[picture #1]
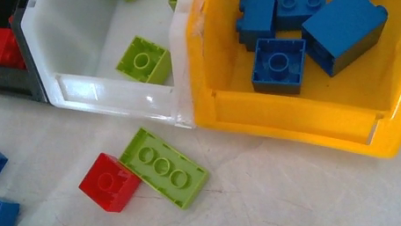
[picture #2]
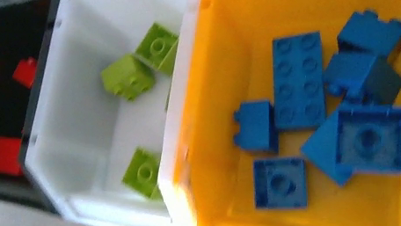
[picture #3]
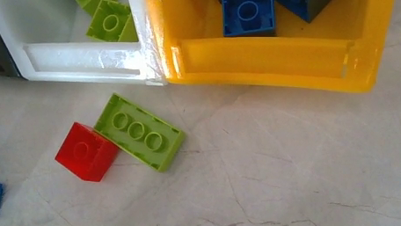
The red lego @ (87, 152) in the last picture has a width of 1.5 inches.
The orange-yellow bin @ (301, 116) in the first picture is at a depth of 7.8 inches.
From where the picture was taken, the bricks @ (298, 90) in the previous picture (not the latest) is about 8.8 inches away.
